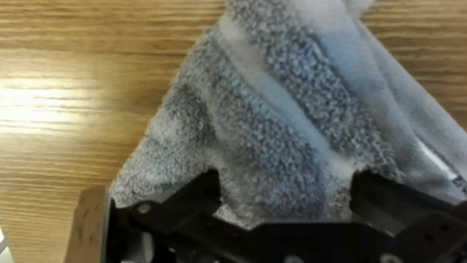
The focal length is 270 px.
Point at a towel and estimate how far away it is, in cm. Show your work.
Position in the image: (255, 120)
Edges: (155, 114), (448, 114)
Span in pixels = 448 − 155 = 293 px
True span ≈ 13.2 cm
Distance = focal length × true span ÷ span in pixels = 270 × 13.2 ÷ 293 = 12.2 cm
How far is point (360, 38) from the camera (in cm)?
10.9
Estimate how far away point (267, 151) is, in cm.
12.5
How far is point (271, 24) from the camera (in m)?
0.109
